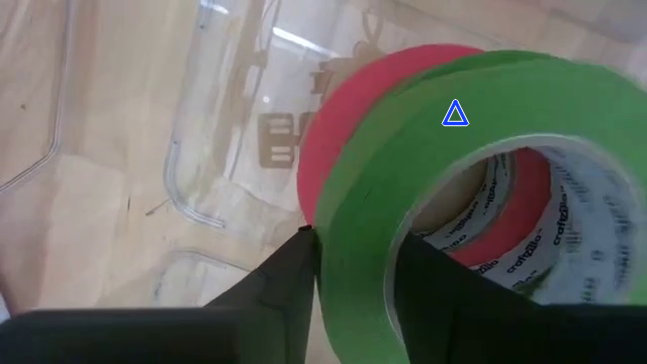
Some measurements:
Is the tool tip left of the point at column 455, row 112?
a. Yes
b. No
a. Yes
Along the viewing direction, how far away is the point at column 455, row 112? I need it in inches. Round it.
3 in
